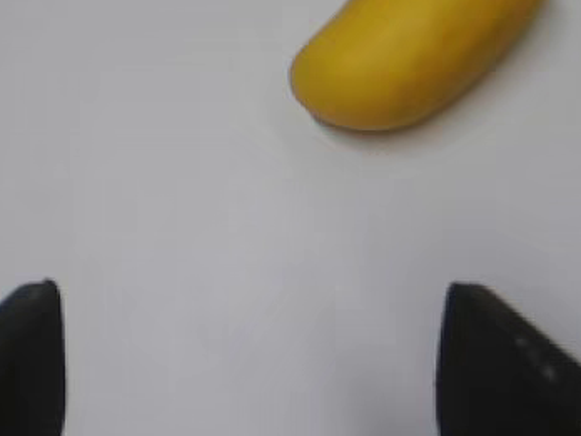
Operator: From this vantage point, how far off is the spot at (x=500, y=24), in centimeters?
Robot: About 33.6 centimeters
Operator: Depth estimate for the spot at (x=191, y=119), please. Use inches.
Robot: About 15.3 inches
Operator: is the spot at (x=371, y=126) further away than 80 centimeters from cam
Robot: No
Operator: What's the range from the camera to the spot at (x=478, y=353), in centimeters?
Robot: About 10.4 centimeters
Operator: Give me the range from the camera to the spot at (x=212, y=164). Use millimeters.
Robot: About 379 millimeters
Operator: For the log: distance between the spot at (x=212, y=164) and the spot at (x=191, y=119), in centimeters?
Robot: About 2.7 centimeters
